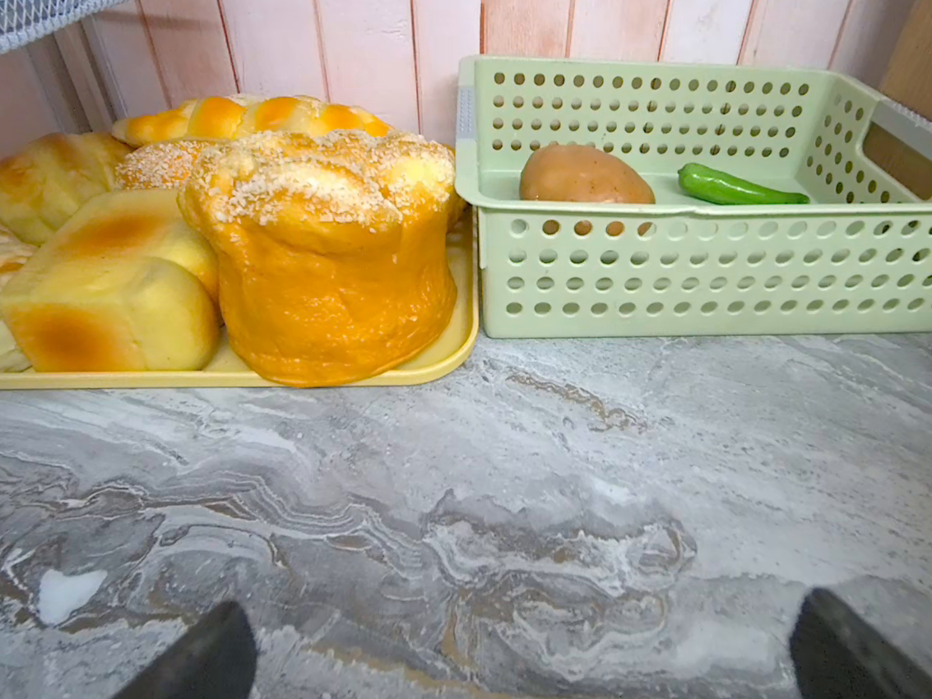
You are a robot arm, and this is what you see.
Measuring each object's horizontal distance from the right edge of the image, which is closer, the green pepper at 716,187 or the potato? The green pepper
Suppose the picture is spun 180°: on which side of the green pepper at 716,187 does the potato land, left or right? Right
